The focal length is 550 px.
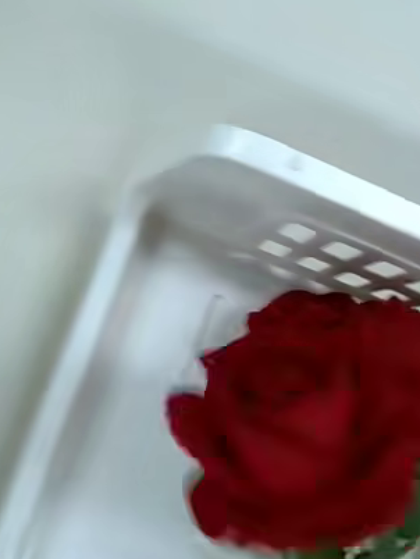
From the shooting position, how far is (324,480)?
269 mm

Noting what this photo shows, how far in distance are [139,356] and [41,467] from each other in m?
0.09

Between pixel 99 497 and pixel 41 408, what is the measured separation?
0.207ft

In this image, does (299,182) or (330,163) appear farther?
(330,163)

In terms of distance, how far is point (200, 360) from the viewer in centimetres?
31.9

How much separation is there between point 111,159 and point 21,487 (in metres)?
0.20

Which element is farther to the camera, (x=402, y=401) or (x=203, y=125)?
(x=203, y=125)

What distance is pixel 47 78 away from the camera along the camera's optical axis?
330 millimetres

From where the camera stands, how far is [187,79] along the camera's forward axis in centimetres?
34.2

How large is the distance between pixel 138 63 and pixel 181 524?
0.922 ft

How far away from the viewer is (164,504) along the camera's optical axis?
319 mm

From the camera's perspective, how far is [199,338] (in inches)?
12.91

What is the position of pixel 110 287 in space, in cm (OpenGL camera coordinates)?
(-5.7, -0.5, -31.1)

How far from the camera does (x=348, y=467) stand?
271 mm

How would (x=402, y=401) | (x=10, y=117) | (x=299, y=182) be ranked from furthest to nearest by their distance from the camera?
(x=10, y=117)
(x=402, y=401)
(x=299, y=182)

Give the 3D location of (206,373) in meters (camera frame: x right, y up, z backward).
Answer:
(-0.002, -0.056, -0.325)

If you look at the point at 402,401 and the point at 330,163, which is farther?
the point at 330,163

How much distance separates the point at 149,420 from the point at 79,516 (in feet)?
0.23

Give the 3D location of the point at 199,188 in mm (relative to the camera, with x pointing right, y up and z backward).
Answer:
(-5, 43, -260)

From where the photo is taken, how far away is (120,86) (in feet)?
1.10

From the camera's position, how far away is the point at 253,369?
0.960 ft

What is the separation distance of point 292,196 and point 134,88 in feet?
0.51

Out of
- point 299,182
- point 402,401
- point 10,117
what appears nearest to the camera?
point 299,182
